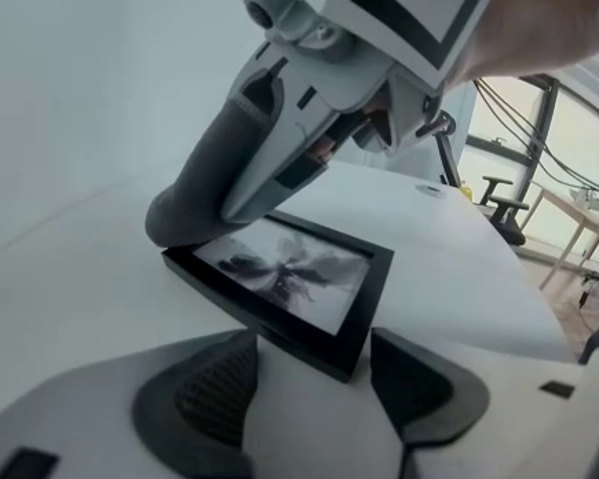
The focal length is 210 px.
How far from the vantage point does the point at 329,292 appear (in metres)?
0.139

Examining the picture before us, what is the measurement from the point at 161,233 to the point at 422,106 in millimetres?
192

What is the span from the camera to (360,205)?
276 mm

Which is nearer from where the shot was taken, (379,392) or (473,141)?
(379,392)

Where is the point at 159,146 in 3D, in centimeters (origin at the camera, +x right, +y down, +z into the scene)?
(-27.8, -17.9, 34.6)

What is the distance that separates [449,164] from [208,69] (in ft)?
4.253

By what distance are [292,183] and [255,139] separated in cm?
3.7

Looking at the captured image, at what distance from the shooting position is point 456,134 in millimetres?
1312

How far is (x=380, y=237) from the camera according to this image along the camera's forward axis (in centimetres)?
21.3

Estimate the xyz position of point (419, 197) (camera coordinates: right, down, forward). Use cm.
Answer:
(21.3, -7.4, 33.0)

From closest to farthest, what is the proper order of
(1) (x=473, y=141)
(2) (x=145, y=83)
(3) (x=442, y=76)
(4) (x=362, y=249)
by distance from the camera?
(3) (x=442, y=76) → (4) (x=362, y=249) → (2) (x=145, y=83) → (1) (x=473, y=141)

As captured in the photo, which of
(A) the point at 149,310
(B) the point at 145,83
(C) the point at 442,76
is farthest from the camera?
(B) the point at 145,83

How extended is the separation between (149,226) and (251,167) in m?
0.089

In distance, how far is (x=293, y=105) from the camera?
4.10 inches

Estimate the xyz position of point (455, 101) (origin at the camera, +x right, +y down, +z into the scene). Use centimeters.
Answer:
(121.1, -109.1, 118.3)

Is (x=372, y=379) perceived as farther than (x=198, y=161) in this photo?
No

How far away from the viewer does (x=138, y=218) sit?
0.212 metres

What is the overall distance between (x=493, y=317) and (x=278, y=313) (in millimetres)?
169

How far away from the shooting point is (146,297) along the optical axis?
128 mm

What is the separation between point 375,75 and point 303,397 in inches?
6.16

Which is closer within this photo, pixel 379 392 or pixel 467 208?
pixel 379 392

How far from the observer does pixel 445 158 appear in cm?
102.1

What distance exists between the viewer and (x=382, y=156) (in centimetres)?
148.6
